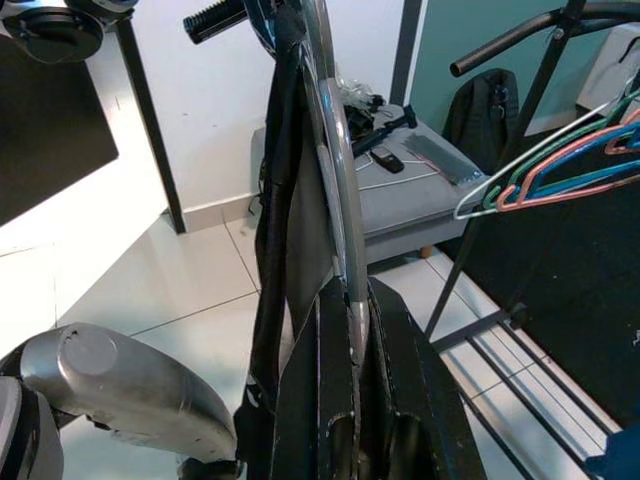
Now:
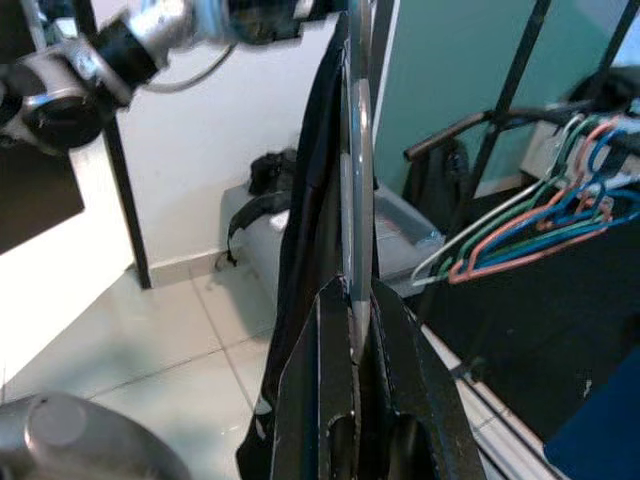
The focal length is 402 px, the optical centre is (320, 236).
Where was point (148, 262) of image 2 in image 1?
[181, 206]
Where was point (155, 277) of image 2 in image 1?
[189, 221]
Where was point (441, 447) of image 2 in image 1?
on the gripper
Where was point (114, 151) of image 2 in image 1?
[140, 90]
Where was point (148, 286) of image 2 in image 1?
[183, 230]
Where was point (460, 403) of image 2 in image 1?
on the gripper
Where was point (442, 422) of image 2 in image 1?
on the gripper
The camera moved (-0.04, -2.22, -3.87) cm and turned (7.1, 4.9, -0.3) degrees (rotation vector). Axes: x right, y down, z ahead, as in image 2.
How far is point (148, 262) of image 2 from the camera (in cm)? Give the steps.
Match in image 1: (181, 206)
Lens distortion: small
Without the rotation = (181, 206) rotated by (-7.1, -4.9, 0.3) degrees = (142, 255)
Disparity in y = 255 - 262 = -7 px, too small to triangulate
Depth by eye: about 121.9 cm
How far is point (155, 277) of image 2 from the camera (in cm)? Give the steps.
Match in image 1: (189, 221)
Lens distortion: small
Without the rotation = (189, 221) rotated by (-7.1, -4.9, 0.3) degrees = (149, 270)
Disparity in y = 270 - 277 = -7 px, too small to triangulate
Depth by eye: about 122.8 cm
